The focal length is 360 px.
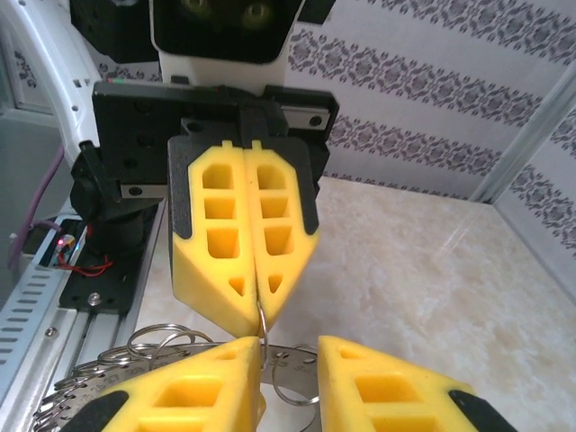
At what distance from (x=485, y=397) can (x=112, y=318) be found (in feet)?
1.469

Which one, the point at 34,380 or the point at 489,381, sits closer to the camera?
the point at 34,380

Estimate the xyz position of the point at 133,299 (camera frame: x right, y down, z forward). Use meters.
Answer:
(-0.176, 0.091, 0.402)

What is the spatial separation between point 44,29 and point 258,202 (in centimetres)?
35.9

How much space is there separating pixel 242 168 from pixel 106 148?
58 millimetres

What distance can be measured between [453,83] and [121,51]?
65.6 centimetres

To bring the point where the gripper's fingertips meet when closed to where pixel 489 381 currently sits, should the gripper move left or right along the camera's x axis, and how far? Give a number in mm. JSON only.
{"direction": "right", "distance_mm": 256}

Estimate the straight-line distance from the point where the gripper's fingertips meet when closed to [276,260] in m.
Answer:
0.033

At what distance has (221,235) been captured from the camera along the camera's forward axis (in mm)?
116

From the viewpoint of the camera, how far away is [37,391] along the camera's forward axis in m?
0.311

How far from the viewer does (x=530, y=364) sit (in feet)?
1.592

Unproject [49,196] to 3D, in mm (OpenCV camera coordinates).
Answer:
(-329, -32, 485)

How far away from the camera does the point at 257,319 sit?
0.358 ft

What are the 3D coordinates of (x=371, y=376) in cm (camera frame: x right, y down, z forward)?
(1.7, 3.1, 7.0)

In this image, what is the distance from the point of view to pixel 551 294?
62.1 cm

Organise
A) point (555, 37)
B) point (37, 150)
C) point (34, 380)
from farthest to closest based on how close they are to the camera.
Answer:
point (555, 37) → point (37, 150) → point (34, 380)

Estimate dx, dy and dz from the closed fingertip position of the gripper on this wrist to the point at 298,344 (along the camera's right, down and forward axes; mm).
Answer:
(11, 111, 322)

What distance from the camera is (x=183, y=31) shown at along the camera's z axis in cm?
12.3

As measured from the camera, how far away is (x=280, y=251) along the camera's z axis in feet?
0.421

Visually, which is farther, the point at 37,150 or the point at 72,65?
the point at 37,150

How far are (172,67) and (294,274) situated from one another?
9.7 cm

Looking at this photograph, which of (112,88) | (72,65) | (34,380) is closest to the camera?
(112,88)

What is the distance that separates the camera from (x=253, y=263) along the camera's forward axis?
11.5cm

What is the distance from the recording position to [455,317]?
0.516 metres

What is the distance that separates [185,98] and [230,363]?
0.100 m

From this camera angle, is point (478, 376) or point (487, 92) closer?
point (478, 376)

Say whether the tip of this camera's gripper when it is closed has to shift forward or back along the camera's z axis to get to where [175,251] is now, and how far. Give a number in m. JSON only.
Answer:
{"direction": "forward", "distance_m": 0.018}
